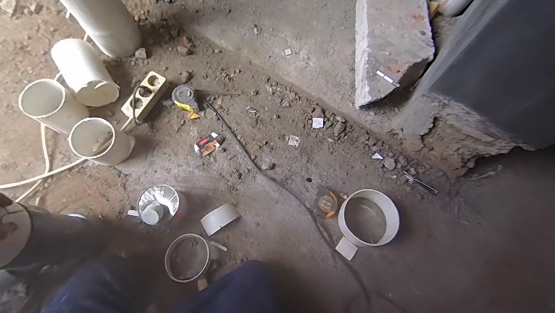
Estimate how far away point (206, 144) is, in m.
0.816
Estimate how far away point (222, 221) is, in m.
0.724
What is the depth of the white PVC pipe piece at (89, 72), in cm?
84.9
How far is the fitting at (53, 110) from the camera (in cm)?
79.3
